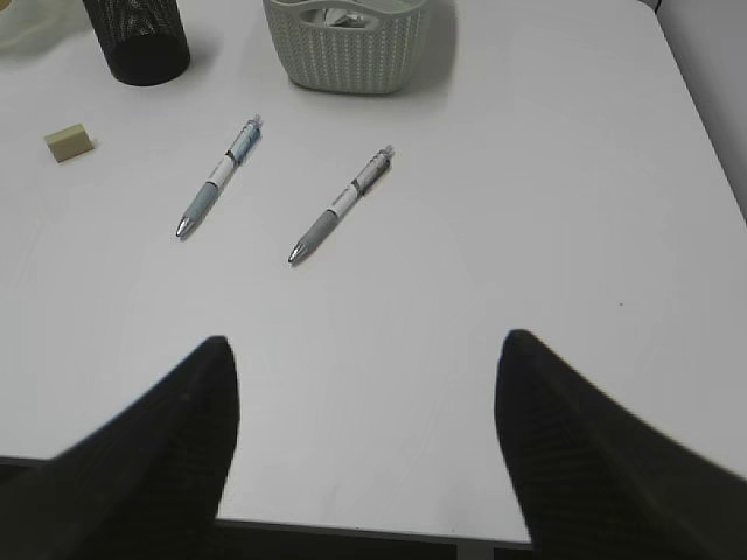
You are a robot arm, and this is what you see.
**Someone facing the camera is told to glance toward the blue-grey pen located at (250,133). With 12 o'clock straight ahead, should they glance nearer 3 o'clock or 9 o'clock?**
3 o'clock

**If the blue-grey pen located at (250,133) were slid sideways to the farther side edge of the photo, which edge would it reach, right or left?**
right

